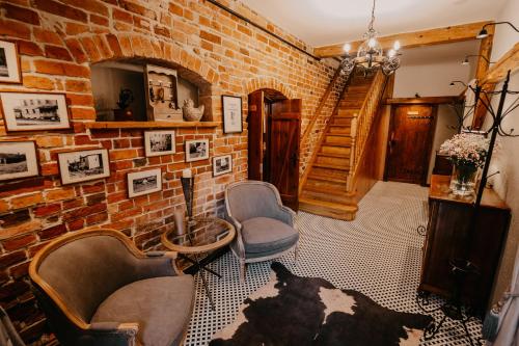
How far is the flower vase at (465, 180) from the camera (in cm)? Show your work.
Edges: (463, 165), (463, 196)
Actual span ≈ 29.9 cm
Span in pixels = 196 - 165 = 31 px
Focal length ≈ 240 px
Depth = focal length * actual span / span in pixels = 240 * 29.9 / 31 = 231.5 cm
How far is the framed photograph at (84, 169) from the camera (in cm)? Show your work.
Edges: (59, 169), (109, 162)
Actual span ≈ 36.9 cm
Span in pixels = sqrt((109 - 59)^2 + (169 - 162)^2) = 50 px
Depth = focal length * actual span / span in pixels = 240 * 36.9 / 50 = 177.1 cm
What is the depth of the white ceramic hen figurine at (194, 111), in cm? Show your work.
Edges: (189, 98), (189, 121)
Actual span ≈ 24.0 cm
Span in pixels = 121 - 98 = 23 px
Depth = focal length * actual span / span in pixels = 240 * 24.0 / 23 = 250.4 cm
